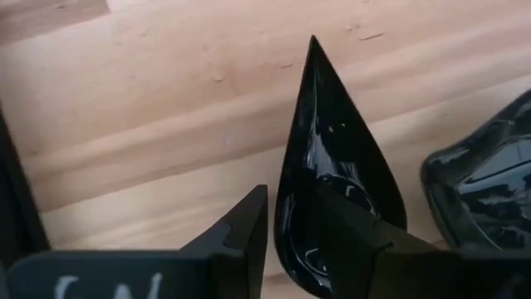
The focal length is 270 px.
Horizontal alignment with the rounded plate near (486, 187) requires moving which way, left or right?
Easy: right.
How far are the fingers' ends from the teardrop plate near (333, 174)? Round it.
The gap is 1 in.
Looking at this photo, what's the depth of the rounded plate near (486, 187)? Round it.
Roughly 3 in from the viewpoint.
